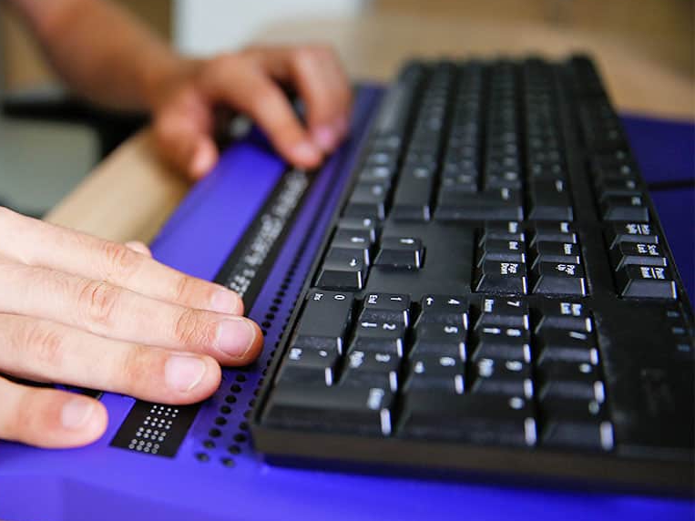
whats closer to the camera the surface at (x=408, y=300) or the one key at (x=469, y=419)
The one key at (x=469, y=419) is closest.

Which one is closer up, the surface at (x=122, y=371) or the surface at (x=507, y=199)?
It looks like the surface at (x=122, y=371) is nearer.

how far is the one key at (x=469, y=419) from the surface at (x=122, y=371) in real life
Best guess: 10.3 cm.

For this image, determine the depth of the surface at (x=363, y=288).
Roughly 39.2 cm from the viewpoint.

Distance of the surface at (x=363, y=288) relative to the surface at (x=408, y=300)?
My estimate is 1.8 cm.

